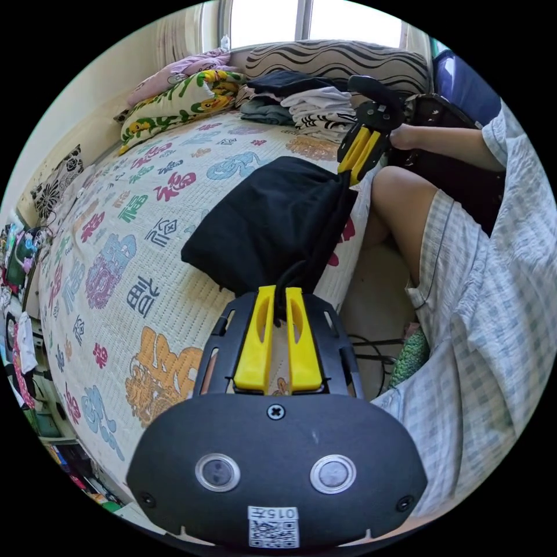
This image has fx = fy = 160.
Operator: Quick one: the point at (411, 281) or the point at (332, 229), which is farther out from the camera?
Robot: The point at (411, 281)
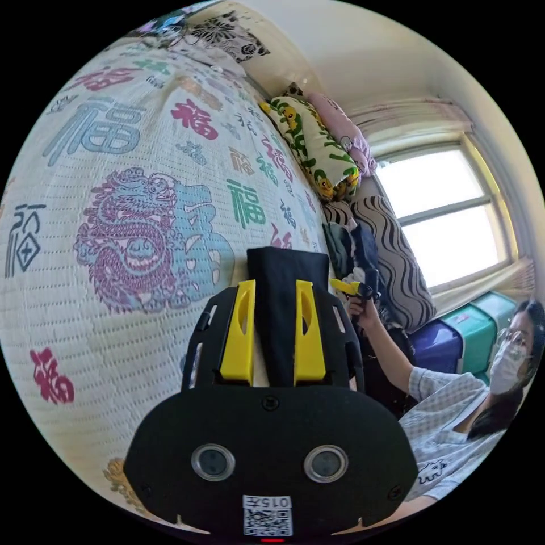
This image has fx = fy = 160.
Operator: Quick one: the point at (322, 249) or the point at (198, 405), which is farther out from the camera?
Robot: The point at (322, 249)
